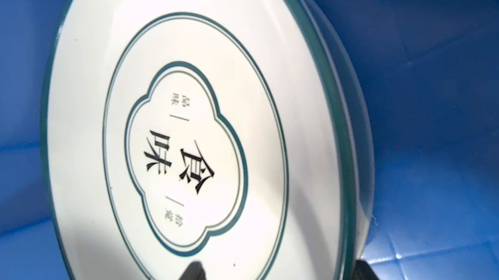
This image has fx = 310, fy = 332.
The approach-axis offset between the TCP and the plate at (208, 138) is 5.4 centimetres.
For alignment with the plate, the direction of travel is left.
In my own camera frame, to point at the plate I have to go up.
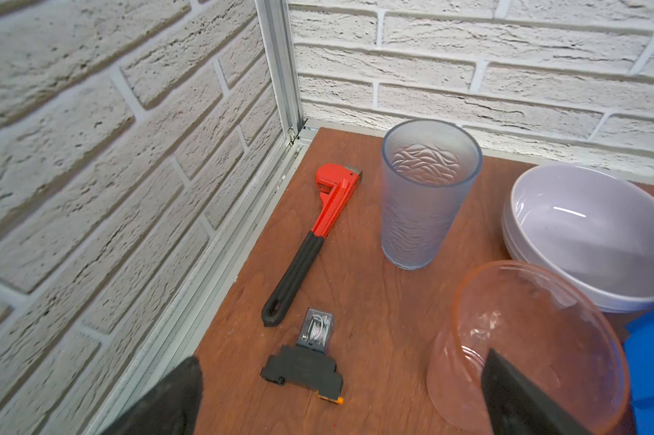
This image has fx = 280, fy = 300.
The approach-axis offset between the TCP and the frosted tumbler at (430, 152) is 20.5 centimetres.
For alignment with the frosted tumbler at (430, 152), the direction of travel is right.
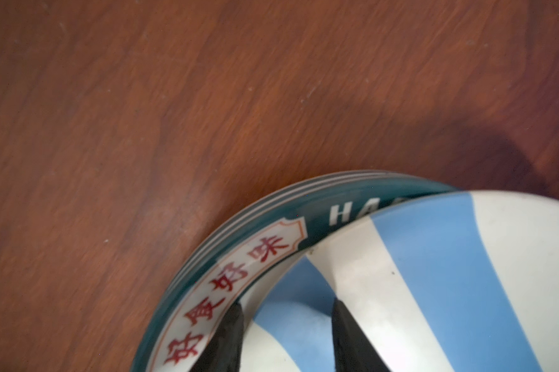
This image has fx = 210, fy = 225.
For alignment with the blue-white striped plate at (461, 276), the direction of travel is right.
